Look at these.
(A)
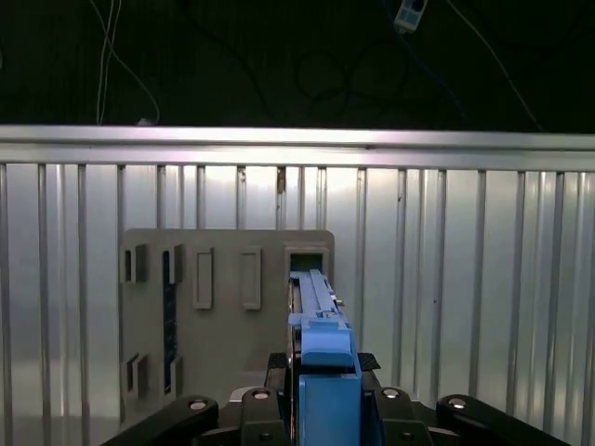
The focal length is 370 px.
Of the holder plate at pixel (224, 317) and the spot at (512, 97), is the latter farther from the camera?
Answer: yes
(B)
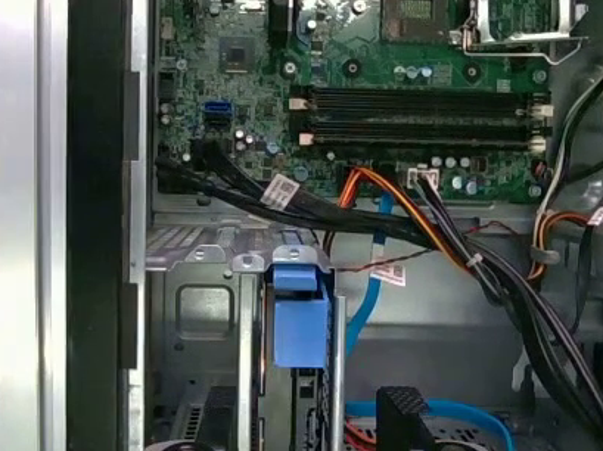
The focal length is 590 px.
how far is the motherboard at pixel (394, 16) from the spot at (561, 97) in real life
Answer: It comes to 0.12 meters.
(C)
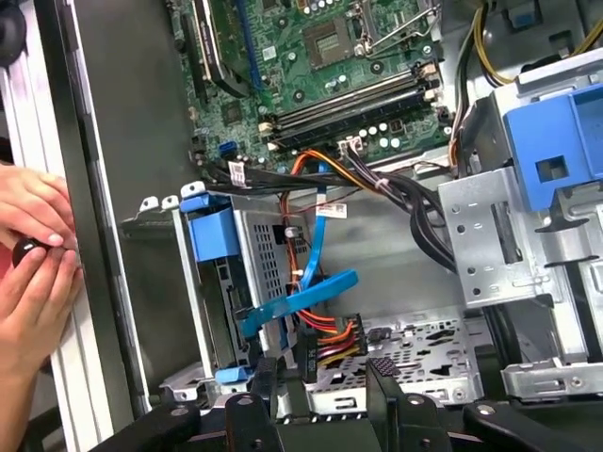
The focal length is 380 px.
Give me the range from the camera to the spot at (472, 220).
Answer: That's 0.18 meters.
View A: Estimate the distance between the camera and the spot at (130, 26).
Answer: Close to 1.17 meters.
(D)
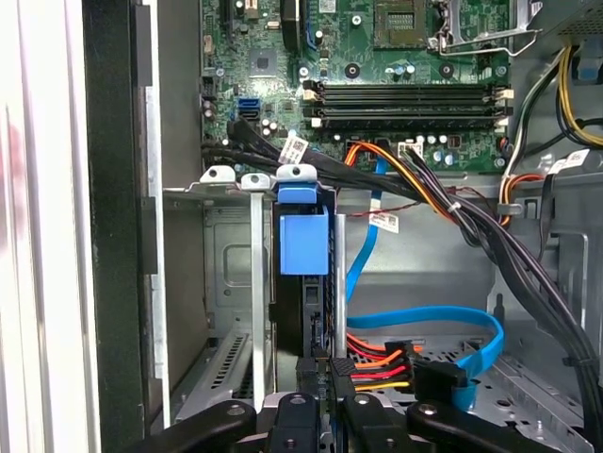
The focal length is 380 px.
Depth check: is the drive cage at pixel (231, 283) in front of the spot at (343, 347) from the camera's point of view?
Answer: no
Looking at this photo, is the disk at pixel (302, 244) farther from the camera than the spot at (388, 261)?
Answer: no
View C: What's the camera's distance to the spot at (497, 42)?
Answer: Roughly 0.31 meters.
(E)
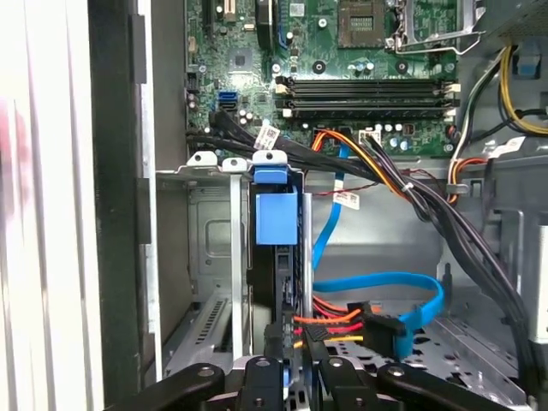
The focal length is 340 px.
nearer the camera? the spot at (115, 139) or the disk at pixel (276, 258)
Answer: The spot at (115, 139), by the look of it.
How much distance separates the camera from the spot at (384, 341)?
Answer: It's 0.16 meters away.
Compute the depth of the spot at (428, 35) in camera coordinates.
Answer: 0.30 meters from the camera.
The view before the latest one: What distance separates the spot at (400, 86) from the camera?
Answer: It's 0.29 meters away.
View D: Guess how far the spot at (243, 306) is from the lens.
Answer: Roughly 0.32 meters.
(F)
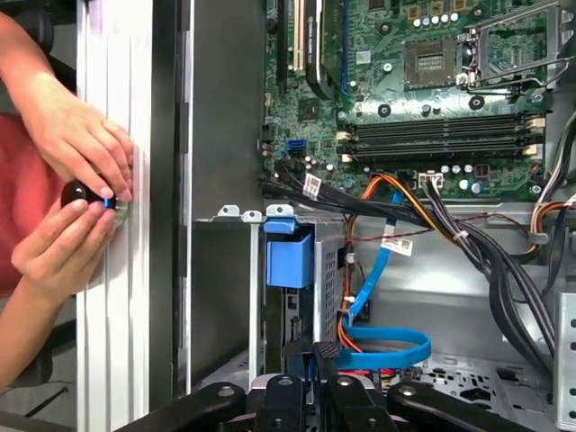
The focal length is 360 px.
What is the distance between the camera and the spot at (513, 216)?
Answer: It's 0.29 meters away.
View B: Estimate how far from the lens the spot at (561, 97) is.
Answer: I'd estimate 0.38 meters.
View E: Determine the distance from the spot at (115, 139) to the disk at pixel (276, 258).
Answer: It comes to 0.10 meters.
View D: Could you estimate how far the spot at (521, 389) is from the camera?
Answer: The spot at (521, 389) sits about 0.23 meters away.
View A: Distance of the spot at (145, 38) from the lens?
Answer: Roughly 1.17 meters from the viewpoint.
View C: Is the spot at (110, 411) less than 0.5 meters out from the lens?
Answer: yes
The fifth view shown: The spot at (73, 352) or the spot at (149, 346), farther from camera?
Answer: the spot at (73, 352)
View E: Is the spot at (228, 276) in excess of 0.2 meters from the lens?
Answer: yes
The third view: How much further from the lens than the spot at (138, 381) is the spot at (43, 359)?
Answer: Roughly 0.25 meters farther from the camera.
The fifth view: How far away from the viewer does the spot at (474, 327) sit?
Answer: 0.29 meters, roughly.
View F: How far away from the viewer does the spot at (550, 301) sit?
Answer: Around 0.22 meters.
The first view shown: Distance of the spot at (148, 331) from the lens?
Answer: I'd estimate 0.36 meters.
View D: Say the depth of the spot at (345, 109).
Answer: The spot at (345, 109) sits about 0.29 meters away.
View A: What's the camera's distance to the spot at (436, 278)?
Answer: About 0.37 meters from the camera.
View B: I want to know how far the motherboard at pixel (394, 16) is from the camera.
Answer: 0.36 meters, roughly.
